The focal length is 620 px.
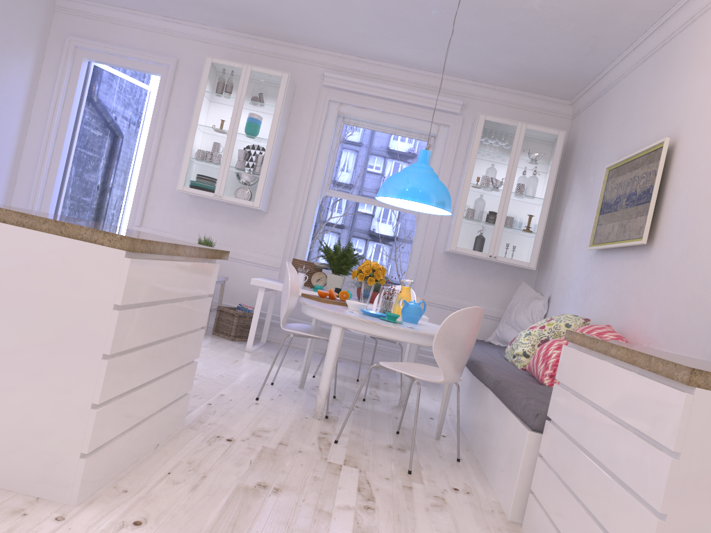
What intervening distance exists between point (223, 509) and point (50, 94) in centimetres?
559

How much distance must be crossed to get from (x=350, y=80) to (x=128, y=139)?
2.82 meters

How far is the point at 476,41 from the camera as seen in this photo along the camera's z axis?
5061 millimetres

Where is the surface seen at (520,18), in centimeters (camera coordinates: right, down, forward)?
(120, -181, 448)

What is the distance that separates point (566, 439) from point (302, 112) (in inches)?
183

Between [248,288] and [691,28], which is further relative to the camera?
[248,288]

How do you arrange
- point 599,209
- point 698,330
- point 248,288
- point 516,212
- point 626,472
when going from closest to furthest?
point 626,472
point 698,330
point 599,209
point 516,212
point 248,288

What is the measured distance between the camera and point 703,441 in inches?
59.6

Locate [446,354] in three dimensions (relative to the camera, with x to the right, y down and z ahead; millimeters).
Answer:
(445, 432, 3025)

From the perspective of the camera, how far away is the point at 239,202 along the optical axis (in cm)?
578

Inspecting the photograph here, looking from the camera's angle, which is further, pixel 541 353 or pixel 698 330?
pixel 541 353

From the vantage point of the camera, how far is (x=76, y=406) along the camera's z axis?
6.18ft

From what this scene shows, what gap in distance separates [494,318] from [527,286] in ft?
1.52

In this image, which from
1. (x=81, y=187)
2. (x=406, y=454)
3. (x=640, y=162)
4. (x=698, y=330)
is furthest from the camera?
(x=81, y=187)

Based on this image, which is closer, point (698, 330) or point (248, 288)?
point (698, 330)

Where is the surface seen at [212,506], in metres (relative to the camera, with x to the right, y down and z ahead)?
(-0.49, 0.82, 2.09)

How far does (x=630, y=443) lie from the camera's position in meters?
1.75

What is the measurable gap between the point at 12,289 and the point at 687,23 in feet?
12.9

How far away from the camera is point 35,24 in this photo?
6.05 metres

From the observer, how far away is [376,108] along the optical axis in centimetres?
613

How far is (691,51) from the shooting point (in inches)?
143

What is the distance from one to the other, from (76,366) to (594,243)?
361 centimetres

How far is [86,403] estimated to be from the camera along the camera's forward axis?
1885mm
